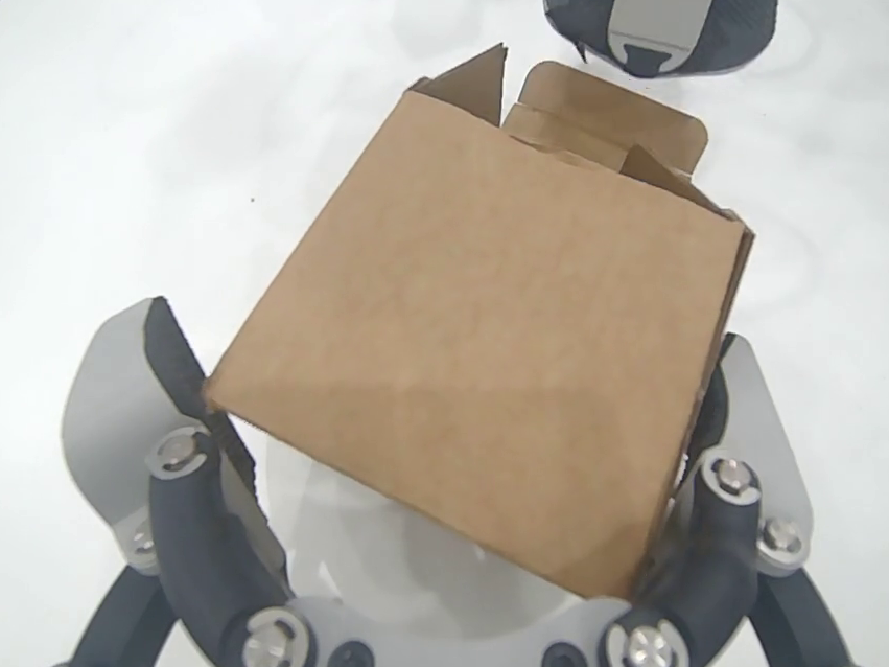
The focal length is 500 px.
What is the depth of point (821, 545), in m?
0.154
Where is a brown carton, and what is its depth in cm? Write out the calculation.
Position in the image: (492, 330)
Edge pixels: (331, 199), (701, 391)
Size in the image = sqrt((701 - 331)**2 + (391 - 199)**2) = 417 px
True size ~ 8.4 cm
Distance from the camera = focal length * true size / size in the image = 500 * 8.4 / 417 = 10.1 cm
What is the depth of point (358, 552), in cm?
15.1
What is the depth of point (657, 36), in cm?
11.8
